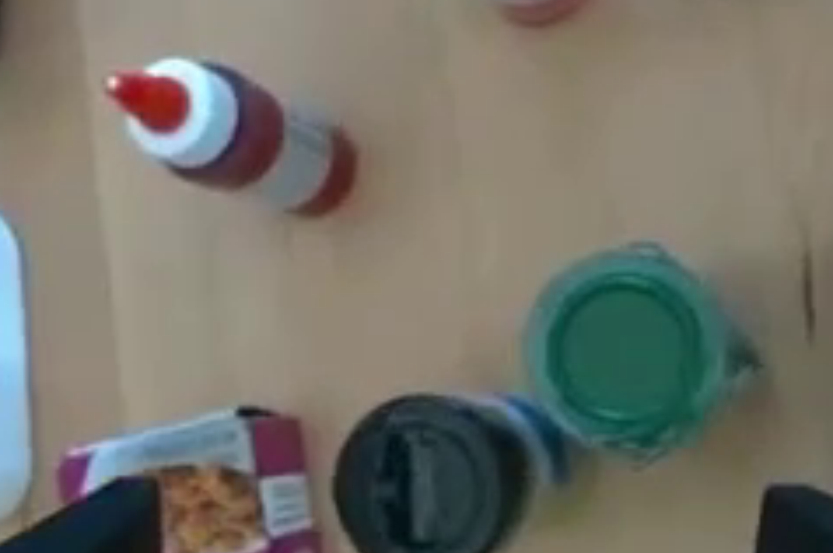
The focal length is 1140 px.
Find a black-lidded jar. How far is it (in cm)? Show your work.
Location: (439, 481)
Endpoints: (378, 410), (507, 538)
Span in the image = √((507 − 378)² + (538 − 410)²) = 182 px
True span ≈ 4.2 cm
Distance from the camera = focal length × true span / span in the image = 1140 × 4.2 / 182 = 26.3 cm
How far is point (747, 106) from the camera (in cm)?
34.3
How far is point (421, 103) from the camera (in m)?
0.383
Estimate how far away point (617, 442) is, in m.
0.247
